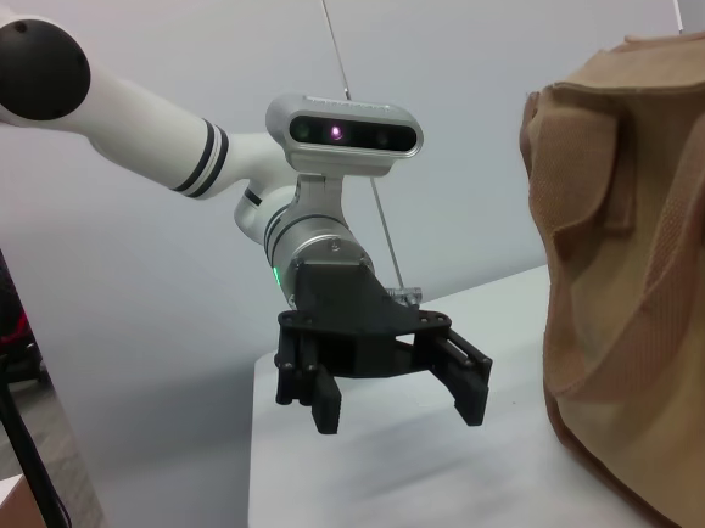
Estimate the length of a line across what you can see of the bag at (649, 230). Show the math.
Actual size ≈ 23.7 cm
Edge pixels: (649, 40), (649, 514)
Size in pixels = 514 − 40 = 474 px
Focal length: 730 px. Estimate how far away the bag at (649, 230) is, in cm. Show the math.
Distance = focal length × actual size / size in pixels = 730 × 23.7 / 474 = 36.5 cm
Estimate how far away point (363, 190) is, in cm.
86.0
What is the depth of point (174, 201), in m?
0.807
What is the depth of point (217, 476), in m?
0.864
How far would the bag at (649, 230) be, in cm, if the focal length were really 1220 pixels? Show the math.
Distance = focal length × actual size / size in pixels = 1220 × 23.7 / 474 = 61.0 cm
